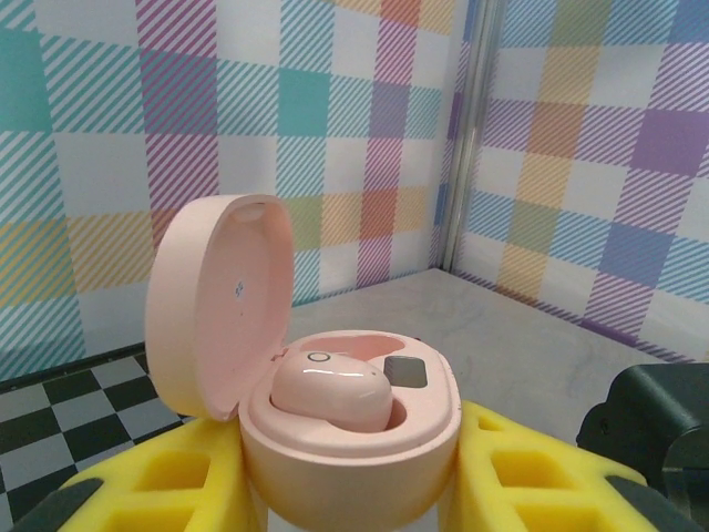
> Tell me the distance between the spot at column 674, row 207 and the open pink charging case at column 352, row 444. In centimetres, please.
77.3 cm
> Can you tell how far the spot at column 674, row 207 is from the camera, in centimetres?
64.8 cm
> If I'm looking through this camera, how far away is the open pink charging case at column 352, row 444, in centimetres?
6.1 cm
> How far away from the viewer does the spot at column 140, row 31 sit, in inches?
17.9 in
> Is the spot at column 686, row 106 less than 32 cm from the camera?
no
